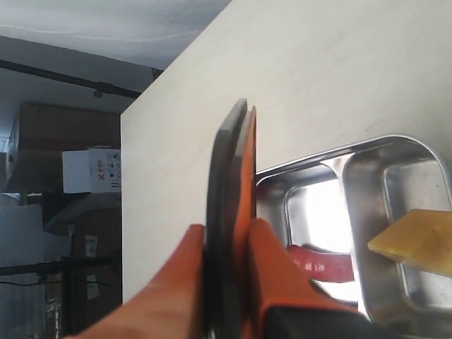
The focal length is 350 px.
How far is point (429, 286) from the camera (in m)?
0.289
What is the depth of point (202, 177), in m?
0.586
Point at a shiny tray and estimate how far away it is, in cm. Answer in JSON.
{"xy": [330, 200], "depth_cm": 37.5}
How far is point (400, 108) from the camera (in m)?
0.320
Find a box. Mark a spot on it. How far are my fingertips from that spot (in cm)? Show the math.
Where the fingertips would meet: pixel (229, 252), depth ≈ 12.0 cm
Box: pixel (92, 171), depth ≈ 148.2 cm
Forward = object depth − fingertip depth = 148.2 − 12.0 = 136.2 cm
Right of the fingertips ≈ -56.4 cm
Down from the fingertips ≈ 3.8 cm
Total distance = √(forward² + right² + down²) = √(136.2² + (-56.4)² + 3.8²) = 147.5 cm
